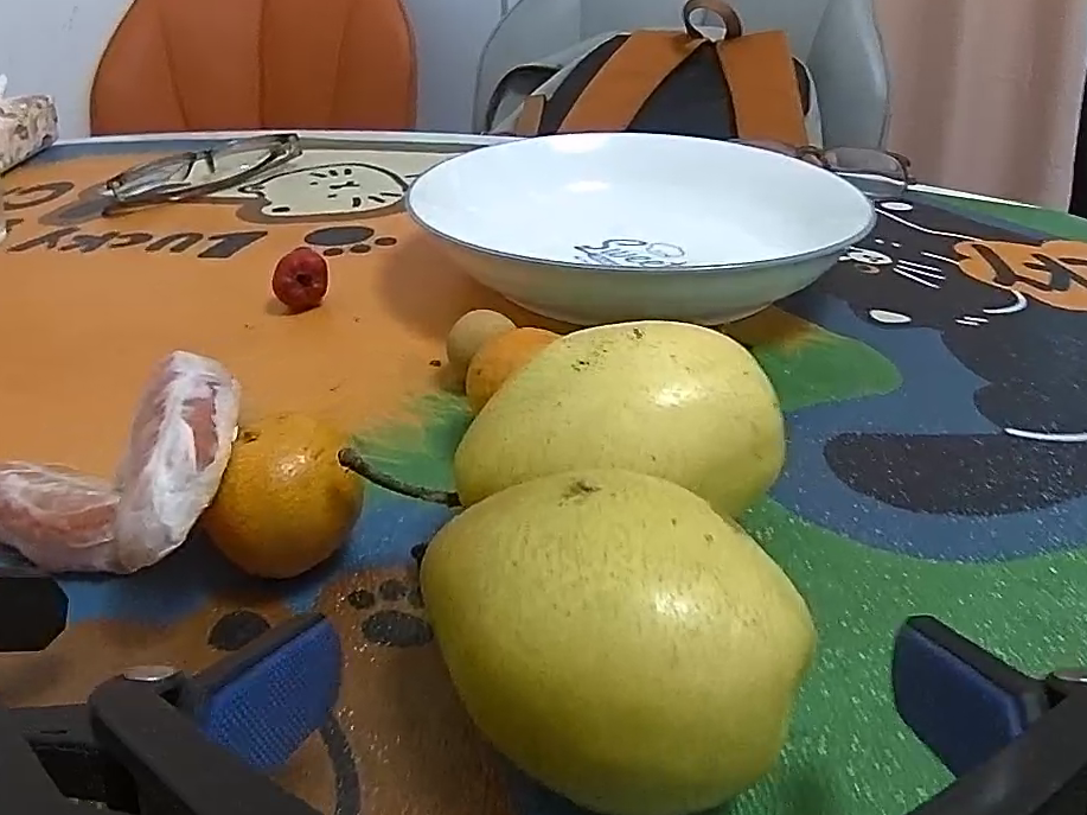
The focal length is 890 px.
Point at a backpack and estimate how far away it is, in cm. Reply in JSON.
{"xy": [698, 82], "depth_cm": 84.1}
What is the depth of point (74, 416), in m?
0.28
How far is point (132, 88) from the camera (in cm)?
103.4
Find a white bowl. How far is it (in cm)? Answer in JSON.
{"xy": [580, 227], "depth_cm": 42.3}
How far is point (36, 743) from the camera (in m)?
0.07
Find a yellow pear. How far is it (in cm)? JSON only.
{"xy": [626, 644], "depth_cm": 13.5}
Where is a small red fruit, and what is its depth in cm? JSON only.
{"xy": [304, 269], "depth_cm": 35.0}
